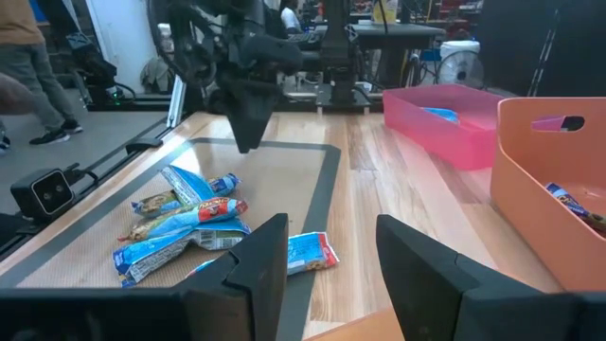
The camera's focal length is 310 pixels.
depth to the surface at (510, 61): 360 cm.
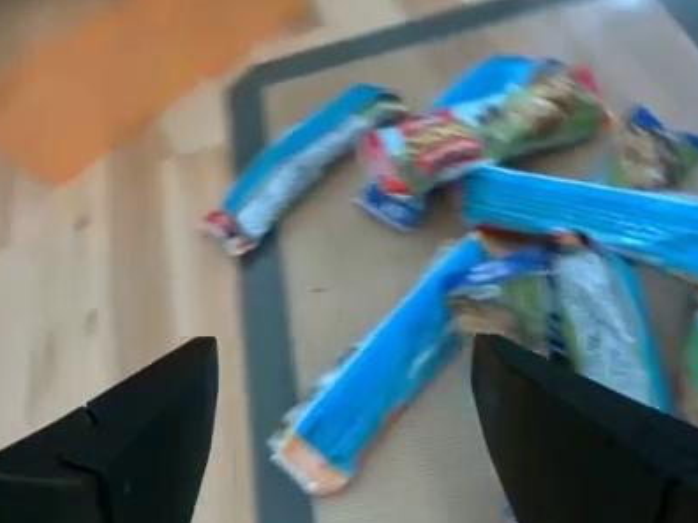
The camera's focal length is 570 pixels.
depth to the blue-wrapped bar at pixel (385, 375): 24 cm.
